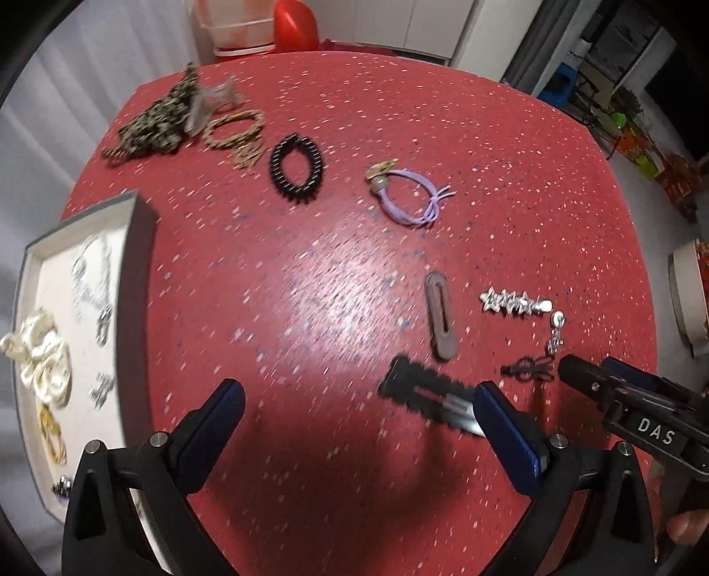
The 3D distance between the leopard scrunchie at (x=155, y=124) and the black serrated clip at (x=421, y=394) comes to 31.7 cm.
The 3D distance between the grey tray at (x=132, y=265) and point (x=209, y=329) comes to 7.3 cm.
The 3D distance between the brown oval clip at (x=438, y=314) and point (x=141, y=188) comes to 27.4 cm.
The 3D distance between point (x=474, y=475) and point (x=556, y=418) comes to 8.4 cm.
